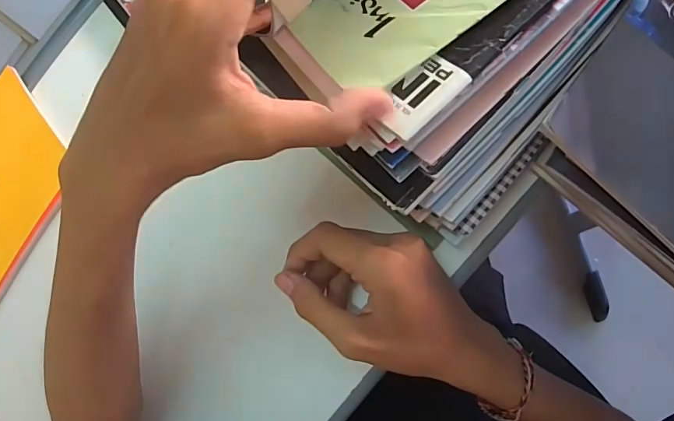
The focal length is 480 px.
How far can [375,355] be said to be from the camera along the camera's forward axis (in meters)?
0.279

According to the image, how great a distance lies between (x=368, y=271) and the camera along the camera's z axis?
268 millimetres

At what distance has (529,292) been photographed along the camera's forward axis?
102.5 cm

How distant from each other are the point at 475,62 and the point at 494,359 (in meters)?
0.192

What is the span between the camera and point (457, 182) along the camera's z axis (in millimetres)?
266

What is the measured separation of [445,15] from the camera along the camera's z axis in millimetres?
217

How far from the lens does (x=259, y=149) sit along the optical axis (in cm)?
19.6

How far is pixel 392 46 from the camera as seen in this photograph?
22.3 centimetres

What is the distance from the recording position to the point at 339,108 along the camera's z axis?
0.197 meters

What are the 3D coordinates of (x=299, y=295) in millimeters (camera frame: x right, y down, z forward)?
(-23, 53, 292)

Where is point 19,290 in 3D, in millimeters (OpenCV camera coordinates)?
(-320, 96, 403)

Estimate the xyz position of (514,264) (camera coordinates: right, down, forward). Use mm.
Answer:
(389, 130, 1008)

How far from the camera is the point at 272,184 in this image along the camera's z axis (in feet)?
1.286
